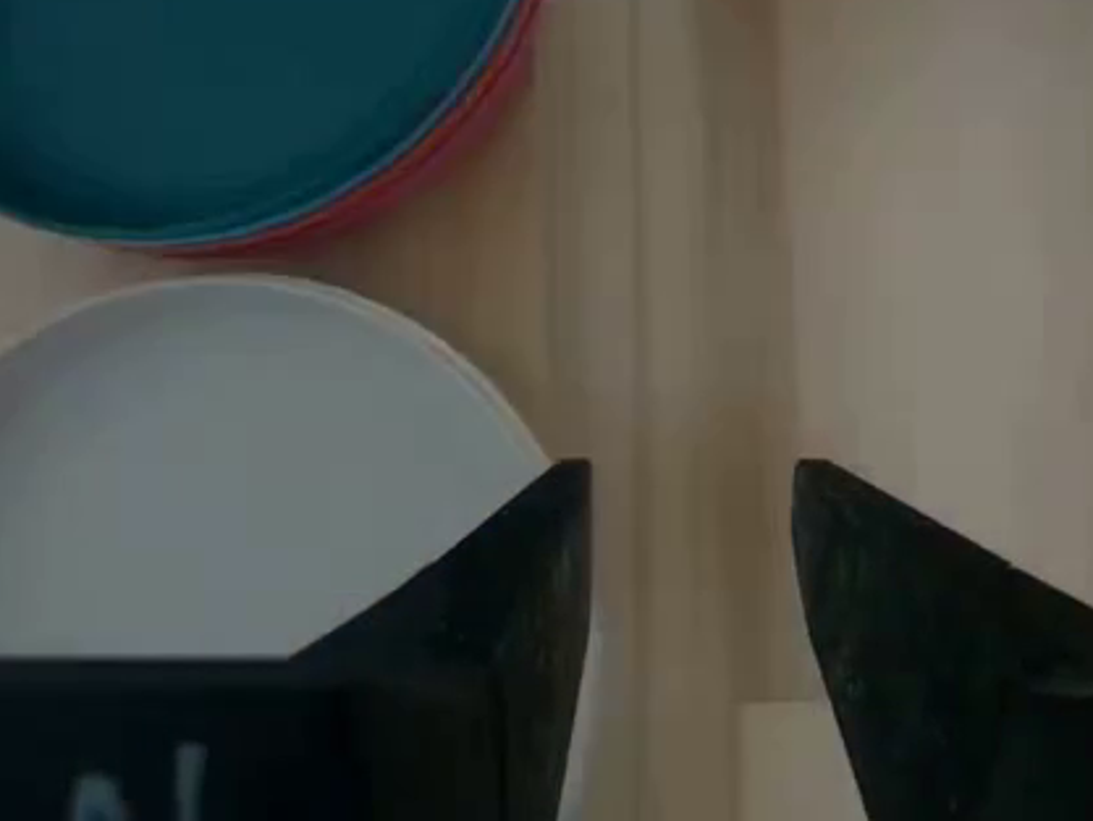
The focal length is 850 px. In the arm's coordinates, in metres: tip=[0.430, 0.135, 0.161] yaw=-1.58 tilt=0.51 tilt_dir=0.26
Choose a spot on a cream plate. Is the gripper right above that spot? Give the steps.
Cream plate: pixel (182, 494)
Going straight down, the gripper lands at: (740, 487)
Gap right in the picture ≈ -0.151 m
Gap up in the picture ≈ -0.001 m
Picture right, in the arm's axes = (cos(yaw), sin(yaw)) = (cos(-1.58), sin(-1.58)) = (-0.009, -1.000)
Picture up, in the arm's axes = (-sin(yaw), cos(yaw)) = (1.000, -0.009)
Move = gap right × picture right + gap up × picture up = -0.151 × (-0.009, -1.000) + (-0.001) × (1.000, -0.009) = (0.000, 0.151) m
Target = tip + move = (0.430, 0.135) + (0.000, 0.151) = (0.430, 0.286) m
Length of the move = √(0.000² + 0.151²) = 0.151 m
Lined up (within 0.02 m)? 0.151 ≥ 0.02, so no
